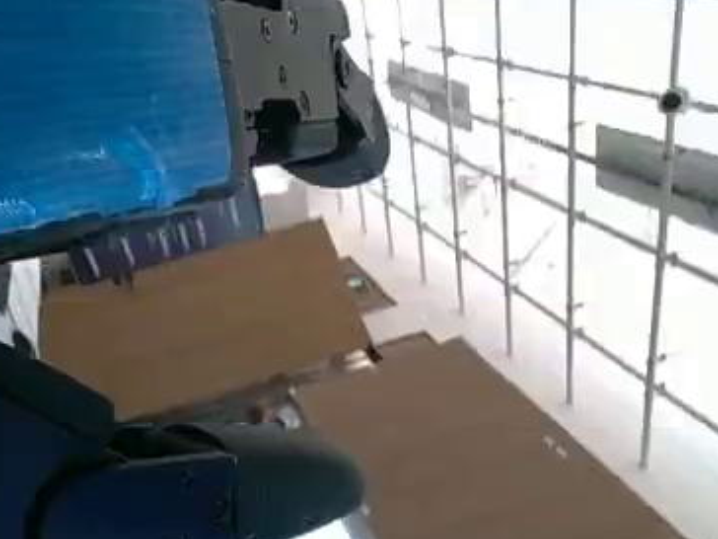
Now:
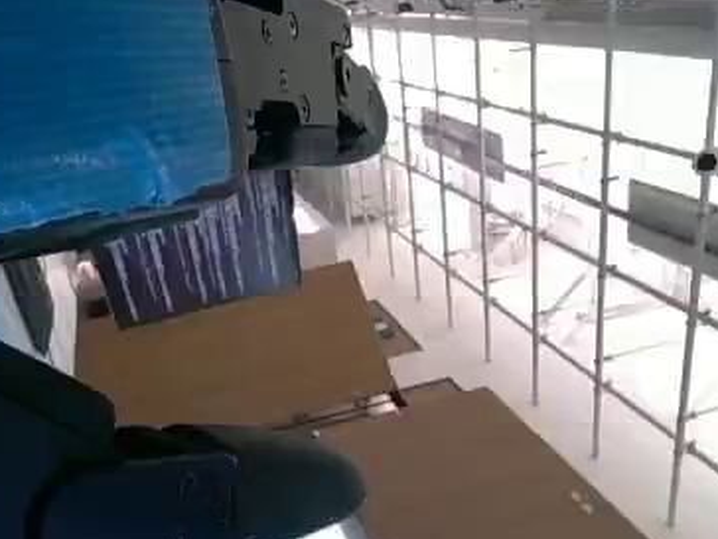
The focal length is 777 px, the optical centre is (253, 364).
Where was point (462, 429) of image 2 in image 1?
[437, 381]
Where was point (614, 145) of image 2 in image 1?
[580, 89]
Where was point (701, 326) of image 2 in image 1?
[669, 268]
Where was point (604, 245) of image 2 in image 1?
[572, 192]
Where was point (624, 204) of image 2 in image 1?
[591, 149]
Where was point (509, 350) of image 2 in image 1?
[482, 301]
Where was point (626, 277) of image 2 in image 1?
[595, 222]
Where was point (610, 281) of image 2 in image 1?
[579, 227]
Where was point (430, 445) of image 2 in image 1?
[406, 397]
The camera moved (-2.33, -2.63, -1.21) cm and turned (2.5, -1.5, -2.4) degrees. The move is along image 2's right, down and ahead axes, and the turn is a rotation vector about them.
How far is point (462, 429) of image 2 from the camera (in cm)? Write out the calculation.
Same point in image 1: (437, 381)
Lens distortion: small
With the camera's turn undone = (437, 381) rotated by (-2.5, 1.5, 2.4) degrees = (457, 423)
Parallax in y = 423 - 429 = -6 px, too small to triangulate
Estimated depth ~ 348.5 cm
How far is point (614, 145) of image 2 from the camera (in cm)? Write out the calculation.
Same point in image 1: (580, 89)
Lens distortion: small
With the camera's turn undone = (580, 89) rotated by (-2.5, 1.5, 2.4) degrees = (610, 138)
Parallax in y = 138 - 145 = -7 px, too small to triangulate
Estimated depth ~ 338.6 cm
